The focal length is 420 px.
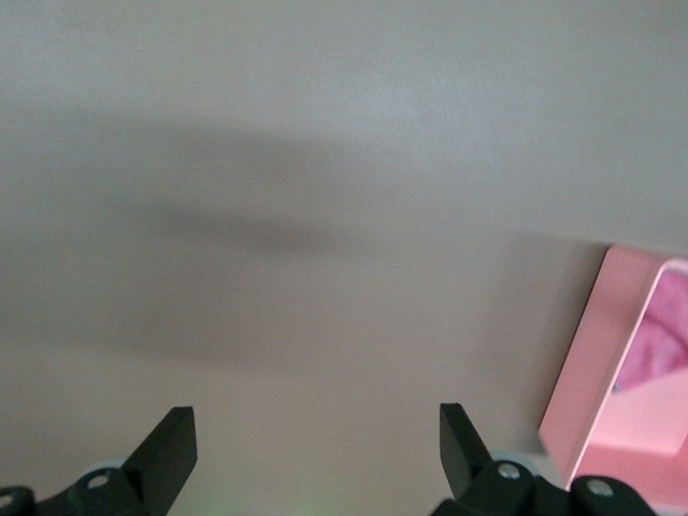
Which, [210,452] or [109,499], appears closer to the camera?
[109,499]

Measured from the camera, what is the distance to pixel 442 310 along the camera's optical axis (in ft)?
1.803

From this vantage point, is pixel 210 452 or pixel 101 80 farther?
pixel 210 452

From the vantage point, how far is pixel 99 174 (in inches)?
19.43

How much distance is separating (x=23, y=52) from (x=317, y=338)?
472 mm

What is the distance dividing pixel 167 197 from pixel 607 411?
67.2 centimetres

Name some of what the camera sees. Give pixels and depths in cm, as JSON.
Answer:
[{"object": "bin", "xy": [586, 388], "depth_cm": 51.2}, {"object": "magenta cloth", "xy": [658, 342], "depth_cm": 55.6}]

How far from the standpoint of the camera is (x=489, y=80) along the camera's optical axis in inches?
18.28

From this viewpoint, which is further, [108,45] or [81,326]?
[81,326]

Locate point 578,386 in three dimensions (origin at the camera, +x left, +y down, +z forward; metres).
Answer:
(-0.297, 0.162, 0.528)

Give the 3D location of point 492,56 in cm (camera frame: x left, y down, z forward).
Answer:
(-16.2, -22.5, 45.7)

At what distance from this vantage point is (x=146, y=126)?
1.566 ft

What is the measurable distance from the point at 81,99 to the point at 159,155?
0.337ft

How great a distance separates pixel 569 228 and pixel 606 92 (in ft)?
0.522

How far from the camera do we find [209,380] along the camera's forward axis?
0.579 metres

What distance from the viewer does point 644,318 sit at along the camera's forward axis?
54.7 cm

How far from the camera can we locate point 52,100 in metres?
0.468

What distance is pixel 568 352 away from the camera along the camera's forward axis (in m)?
0.570
